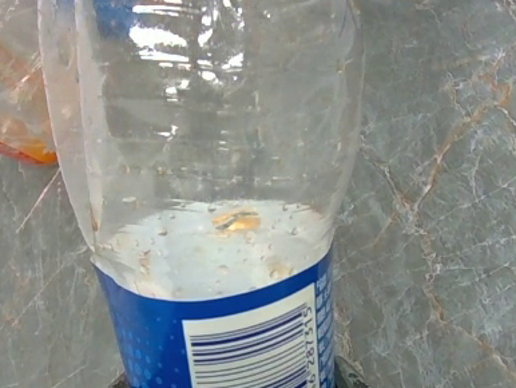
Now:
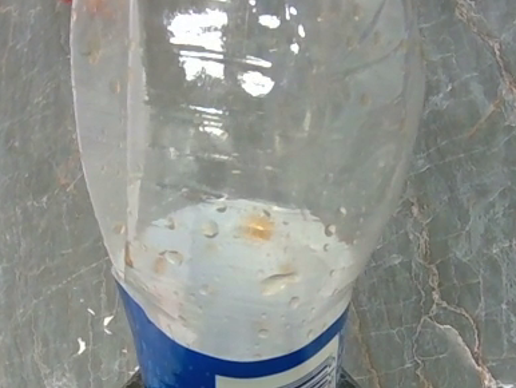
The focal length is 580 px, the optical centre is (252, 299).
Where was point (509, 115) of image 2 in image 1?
[405, 225]
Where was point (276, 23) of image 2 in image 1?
moved
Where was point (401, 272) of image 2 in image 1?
hidden
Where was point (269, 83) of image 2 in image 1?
moved
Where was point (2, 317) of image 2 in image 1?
out of view
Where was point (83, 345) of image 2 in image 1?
out of view
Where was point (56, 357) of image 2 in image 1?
out of view
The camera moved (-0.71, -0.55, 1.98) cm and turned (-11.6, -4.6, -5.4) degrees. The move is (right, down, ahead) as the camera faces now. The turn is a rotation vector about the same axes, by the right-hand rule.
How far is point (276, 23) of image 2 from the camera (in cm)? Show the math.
Same point in image 1: it moved, so can't triangulate
Depth ≈ 8.4 cm
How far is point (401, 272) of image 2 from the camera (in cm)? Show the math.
Same point in image 1: hidden, so can't triangulate
Depth ≈ 26.1 cm
